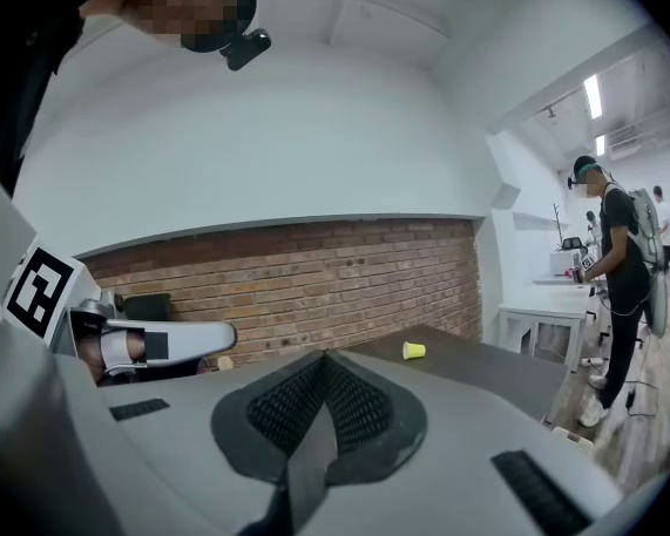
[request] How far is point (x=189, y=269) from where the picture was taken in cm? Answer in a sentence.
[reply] From where the picture was taken, point (x=189, y=269) is about 70.7 cm away.
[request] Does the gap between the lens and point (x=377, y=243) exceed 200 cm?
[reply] No.
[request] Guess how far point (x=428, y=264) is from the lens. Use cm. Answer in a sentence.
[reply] The range from the camera to point (x=428, y=264) is 106.9 cm.
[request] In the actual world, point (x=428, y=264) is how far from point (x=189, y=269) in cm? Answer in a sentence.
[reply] In the real scene, point (x=428, y=264) and point (x=189, y=269) are separated by 134.4 cm, point to point.
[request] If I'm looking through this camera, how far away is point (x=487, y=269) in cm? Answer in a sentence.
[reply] The depth of point (x=487, y=269) is 115.1 cm.
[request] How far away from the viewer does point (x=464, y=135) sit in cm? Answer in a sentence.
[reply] In this image, the depth of point (x=464, y=135) is roughly 106.9 cm.
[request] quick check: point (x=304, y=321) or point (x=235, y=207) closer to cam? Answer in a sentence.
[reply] Of the two, point (x=304, y=321) and point (x=235, y=207), the one nearest the camera is point (x=235, y=207).
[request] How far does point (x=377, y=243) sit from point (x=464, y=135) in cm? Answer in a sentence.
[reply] Measured point to point, point (x=464, y=135) and point (x=377, y=243) are 125.7 cm apart.
